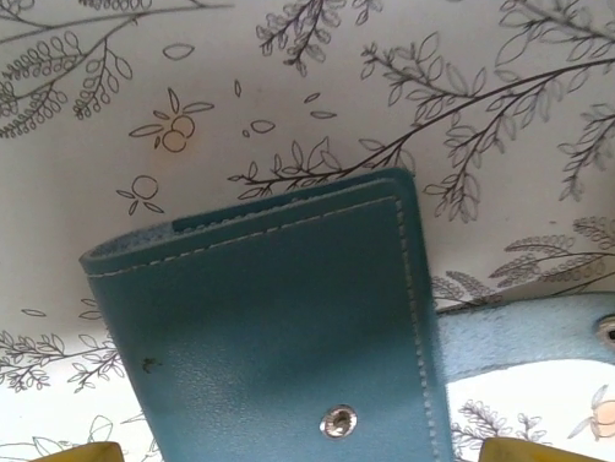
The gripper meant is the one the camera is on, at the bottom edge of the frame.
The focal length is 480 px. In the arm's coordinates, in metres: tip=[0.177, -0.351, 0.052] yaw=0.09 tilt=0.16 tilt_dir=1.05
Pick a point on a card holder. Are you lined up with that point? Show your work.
Card holder: pixel (277, 371)
Spot straight below the gripper: (294, 410)
Error right in the image ≈ -0.004 m
Error up in the image ≈ 0.010 m
Image right, in the arm's axes = (cos(yaw), sin(yaw)) = (cos(0.09), sin(0.09)) = (0.996, 0.090)
Image up, in the arm's axes = (-sin(yaw), cos(yaw)) = (-0.090, 0.996)
Move = error right × image right + error up × image up = -0.004 × (0.996, 0.090) + 0.010 × (-0.090, 0.996) = (-0.005, 0.010) m
Target = tip + move = (0.177, -0.351) + (-0.005, 0.010) = (0.172, -0.341) m
Length of the move = √((-0.005)² + 0.010²) = 0.011 m
Lined up (within 0.02 m)? 0.011 < 0.02, so yes
